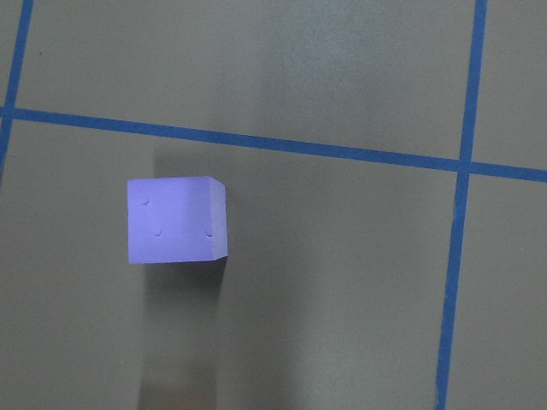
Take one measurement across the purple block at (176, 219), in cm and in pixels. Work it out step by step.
Actual size ≈ 5.9 cm
Endpoints: (175, 177), (178, 261)
Size in the image = √((178 - 175)² + (261 - 177)²) = 84 px
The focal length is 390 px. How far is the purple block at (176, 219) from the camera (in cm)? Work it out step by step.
Depth = focal length · actual size / size in the image = 390 · 5.9 / 84 = 27.4 cm
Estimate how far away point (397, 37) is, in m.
0.341
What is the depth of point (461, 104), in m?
0.335
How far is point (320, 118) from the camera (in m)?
0.340
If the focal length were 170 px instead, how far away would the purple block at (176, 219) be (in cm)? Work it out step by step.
Depth = focal length · actual size / size in the image = 170 · 5.9 / 84 = 11.9 cm
